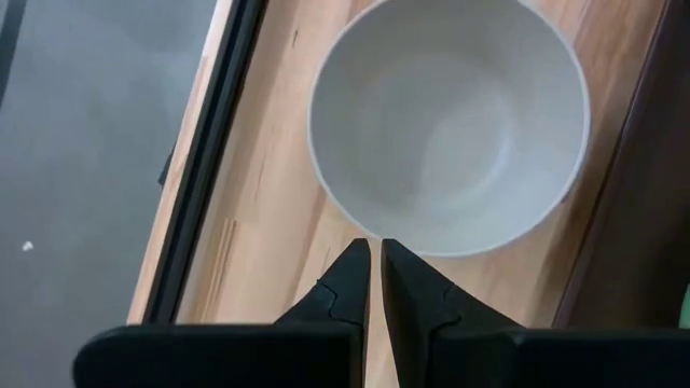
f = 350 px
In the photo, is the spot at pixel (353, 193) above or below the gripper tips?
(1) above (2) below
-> (1) above
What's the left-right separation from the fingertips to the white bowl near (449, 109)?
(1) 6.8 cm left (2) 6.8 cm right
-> (2) 6.8 cm right
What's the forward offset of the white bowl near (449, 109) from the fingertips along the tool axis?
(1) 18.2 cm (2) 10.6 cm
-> (1) 18.2 cm
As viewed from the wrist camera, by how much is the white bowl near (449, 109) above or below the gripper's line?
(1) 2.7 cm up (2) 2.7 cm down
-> (1) 2.7 cm up
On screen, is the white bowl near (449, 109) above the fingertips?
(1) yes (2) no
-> (1) yes
